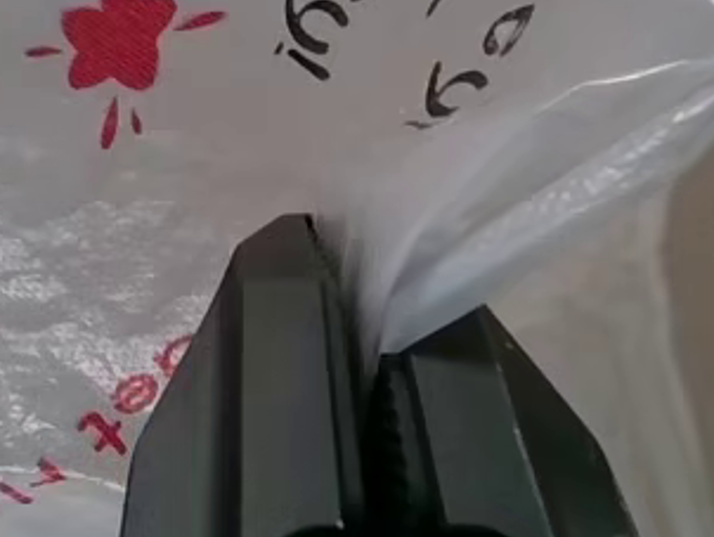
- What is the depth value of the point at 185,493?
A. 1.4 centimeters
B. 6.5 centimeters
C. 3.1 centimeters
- B
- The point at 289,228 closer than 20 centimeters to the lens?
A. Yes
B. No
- A
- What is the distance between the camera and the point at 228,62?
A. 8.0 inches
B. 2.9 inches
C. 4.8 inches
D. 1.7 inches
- C
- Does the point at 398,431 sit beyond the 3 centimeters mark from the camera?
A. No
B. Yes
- B
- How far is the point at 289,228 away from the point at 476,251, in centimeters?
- 1.9 centimeters
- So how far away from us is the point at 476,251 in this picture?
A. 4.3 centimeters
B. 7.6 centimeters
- B
